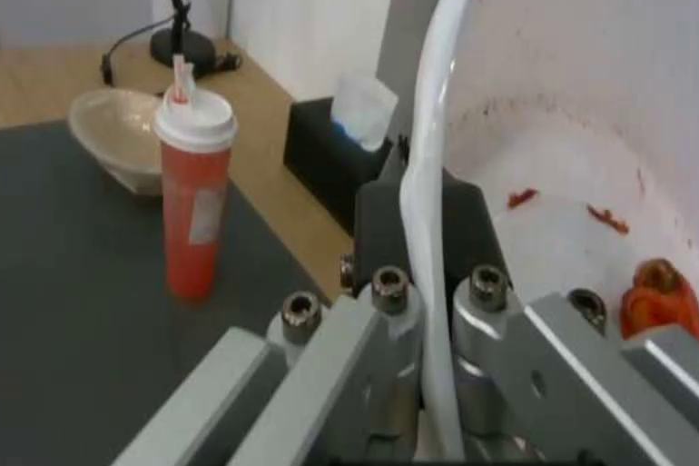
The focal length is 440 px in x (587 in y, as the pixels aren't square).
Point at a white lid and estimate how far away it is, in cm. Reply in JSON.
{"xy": [199, 126], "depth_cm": 47.6}
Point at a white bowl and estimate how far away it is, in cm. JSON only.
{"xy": [108, 120], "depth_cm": 69.8}
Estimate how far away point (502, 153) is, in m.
0.190
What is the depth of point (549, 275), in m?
0.187
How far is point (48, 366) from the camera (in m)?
0.455
